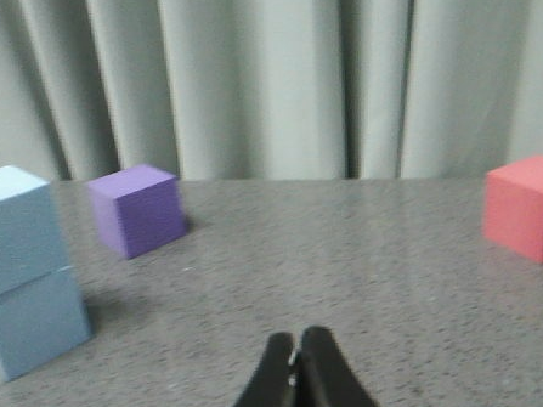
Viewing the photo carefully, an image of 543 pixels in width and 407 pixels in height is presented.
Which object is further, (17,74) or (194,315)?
(17,74)

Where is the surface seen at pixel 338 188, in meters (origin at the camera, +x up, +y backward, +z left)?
(0.015, -0.631, -0.071)

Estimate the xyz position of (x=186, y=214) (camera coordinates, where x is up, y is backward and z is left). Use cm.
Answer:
(-1.1, -61.4, 8.6)

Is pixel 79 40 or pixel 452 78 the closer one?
pixel 452 78

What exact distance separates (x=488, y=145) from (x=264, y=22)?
27.3 cm

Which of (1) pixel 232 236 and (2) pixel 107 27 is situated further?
(2) pixel 107 27

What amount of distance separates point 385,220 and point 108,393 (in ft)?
0.949

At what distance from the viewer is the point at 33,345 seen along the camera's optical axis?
0.405 m

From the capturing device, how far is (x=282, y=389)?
0.089m

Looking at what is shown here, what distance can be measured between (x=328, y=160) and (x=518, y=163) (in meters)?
0.220

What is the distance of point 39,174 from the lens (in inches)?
29.76

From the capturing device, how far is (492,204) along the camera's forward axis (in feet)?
1.593

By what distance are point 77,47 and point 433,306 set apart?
51.0 centimetres

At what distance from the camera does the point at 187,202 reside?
0.639 meters

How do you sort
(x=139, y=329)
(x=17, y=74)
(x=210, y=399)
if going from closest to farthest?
(x=210, y=399) → (x=139, y=329) → (x=17, y=74)

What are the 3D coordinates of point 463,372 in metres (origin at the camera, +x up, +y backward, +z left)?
(-0.102, -0.357, -0.116)

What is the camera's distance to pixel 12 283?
38.5 cm

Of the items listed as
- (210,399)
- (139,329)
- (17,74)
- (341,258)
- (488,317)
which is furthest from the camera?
(17,74)

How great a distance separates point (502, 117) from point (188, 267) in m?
0.368

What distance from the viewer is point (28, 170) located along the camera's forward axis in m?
0.757

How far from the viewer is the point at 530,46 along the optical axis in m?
0.595

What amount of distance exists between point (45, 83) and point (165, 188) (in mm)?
283

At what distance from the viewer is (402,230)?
0.531 metres
